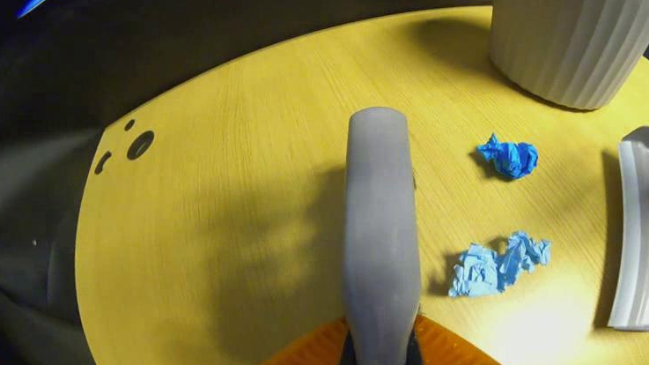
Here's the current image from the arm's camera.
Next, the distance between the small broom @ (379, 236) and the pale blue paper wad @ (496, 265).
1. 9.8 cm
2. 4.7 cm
1
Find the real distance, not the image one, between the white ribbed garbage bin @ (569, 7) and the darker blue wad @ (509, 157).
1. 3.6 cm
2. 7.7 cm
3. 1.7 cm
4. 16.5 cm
4
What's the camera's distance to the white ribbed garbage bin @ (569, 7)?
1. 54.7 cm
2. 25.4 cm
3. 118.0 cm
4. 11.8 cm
4
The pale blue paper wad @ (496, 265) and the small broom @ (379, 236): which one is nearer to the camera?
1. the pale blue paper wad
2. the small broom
2
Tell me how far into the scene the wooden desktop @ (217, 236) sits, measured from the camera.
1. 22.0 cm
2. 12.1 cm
1
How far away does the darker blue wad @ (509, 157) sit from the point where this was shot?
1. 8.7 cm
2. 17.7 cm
2
